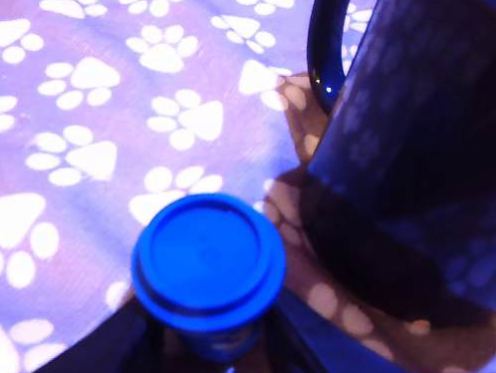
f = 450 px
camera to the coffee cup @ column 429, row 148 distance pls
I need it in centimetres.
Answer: 9.8 centimetres
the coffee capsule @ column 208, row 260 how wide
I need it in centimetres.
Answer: 3.1 centimetres
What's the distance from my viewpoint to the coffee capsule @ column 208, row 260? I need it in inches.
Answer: 3.8 inches
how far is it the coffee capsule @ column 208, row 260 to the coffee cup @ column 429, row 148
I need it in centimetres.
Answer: 5.4 centimetres
